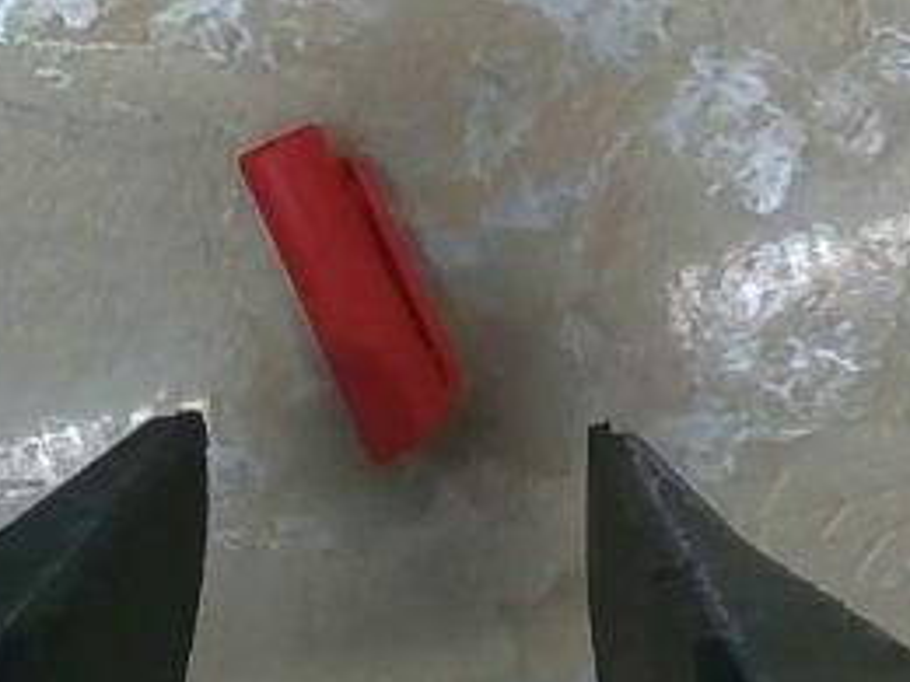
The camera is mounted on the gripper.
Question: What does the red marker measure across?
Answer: 15 mm

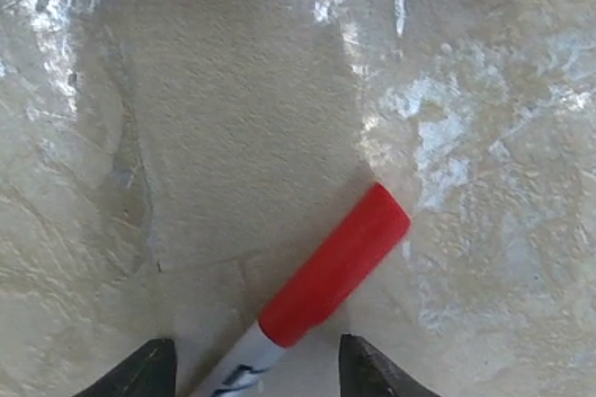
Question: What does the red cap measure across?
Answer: 12 mm

